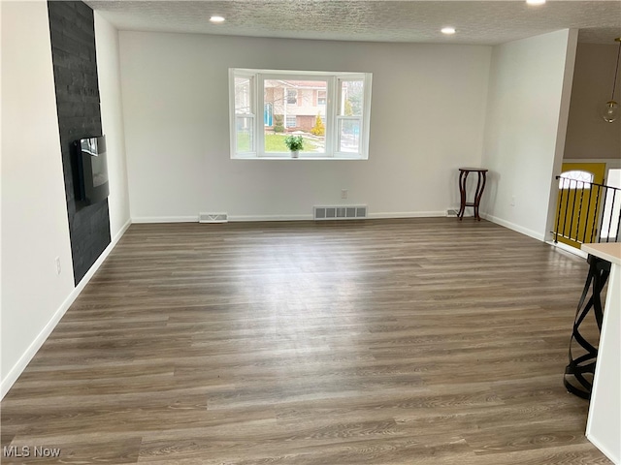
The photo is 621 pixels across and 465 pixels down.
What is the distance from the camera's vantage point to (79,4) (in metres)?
4.21

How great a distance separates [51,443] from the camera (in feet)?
6.98

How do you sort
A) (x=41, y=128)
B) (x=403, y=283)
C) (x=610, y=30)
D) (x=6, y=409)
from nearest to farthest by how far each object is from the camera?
(x=6, y=409)
(x=41, y=128)
(x=403, y=283)
(x=610, y=30)

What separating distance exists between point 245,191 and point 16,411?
458 centimetres

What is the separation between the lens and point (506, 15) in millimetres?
4723

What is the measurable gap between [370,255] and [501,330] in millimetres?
1989

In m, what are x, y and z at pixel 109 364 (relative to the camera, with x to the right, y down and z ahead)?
(-1.18, 0.78, 2.82)

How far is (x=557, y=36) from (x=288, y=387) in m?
5.16

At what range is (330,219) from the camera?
691 centimetres

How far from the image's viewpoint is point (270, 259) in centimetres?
496

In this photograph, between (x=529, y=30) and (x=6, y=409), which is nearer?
(x=6, y=409)

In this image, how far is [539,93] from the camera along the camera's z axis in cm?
590

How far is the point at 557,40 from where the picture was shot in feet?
18.1

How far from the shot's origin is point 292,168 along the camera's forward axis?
6730mm

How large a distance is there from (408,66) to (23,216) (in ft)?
17.8

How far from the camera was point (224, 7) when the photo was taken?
4.53 metres

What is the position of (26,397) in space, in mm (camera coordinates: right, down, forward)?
(-1453, 847, 2461)

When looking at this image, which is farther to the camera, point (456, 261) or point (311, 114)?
point (311, 114)

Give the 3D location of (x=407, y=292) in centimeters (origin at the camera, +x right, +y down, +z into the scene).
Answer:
(82, 51, 407)

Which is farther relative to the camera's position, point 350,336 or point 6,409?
point 350,336

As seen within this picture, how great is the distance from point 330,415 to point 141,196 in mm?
4920

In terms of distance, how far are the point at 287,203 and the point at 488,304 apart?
11.8 feet

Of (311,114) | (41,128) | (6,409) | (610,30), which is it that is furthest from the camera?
(311,114)
